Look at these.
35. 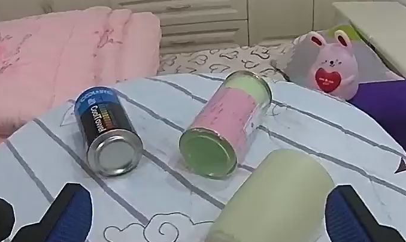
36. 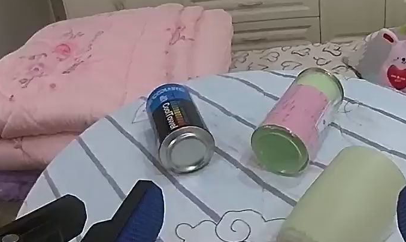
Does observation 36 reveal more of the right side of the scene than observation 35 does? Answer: no
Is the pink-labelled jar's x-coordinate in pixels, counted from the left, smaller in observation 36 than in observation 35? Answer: no
